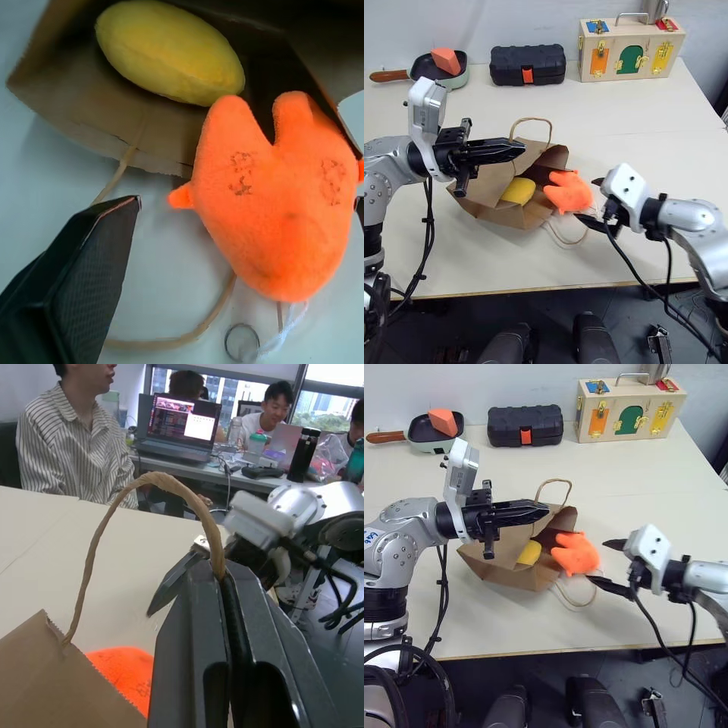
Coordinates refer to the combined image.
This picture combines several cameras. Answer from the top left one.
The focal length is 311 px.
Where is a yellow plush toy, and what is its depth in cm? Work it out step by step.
Pixel: (169, 50)
Edges: (96, 23), (244, 80)
Span in the image = sqrt((244 - 96)**2 + (80 - 23)**2) = 159 px
True span ~ 9.6 cm
Distance = focal length * true span / span in the image = 311 * 9.6 / 159 = 18.8 cm
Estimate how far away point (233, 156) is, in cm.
14.5
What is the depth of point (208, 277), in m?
0.164
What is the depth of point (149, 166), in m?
0.164
